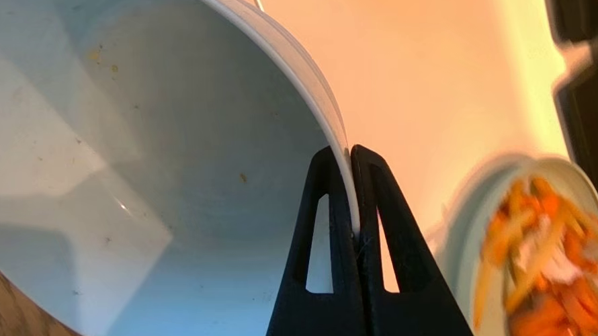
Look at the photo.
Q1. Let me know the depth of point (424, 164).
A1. About 30.1 centimetres from the camera.

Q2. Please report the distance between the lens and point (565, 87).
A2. Point (565, 87) sits about 40.1 centimetres away.

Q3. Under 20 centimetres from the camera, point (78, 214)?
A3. Yes.

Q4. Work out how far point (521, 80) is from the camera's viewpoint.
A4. Depth: 37.5 centimetres.

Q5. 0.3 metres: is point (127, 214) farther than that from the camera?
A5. No.

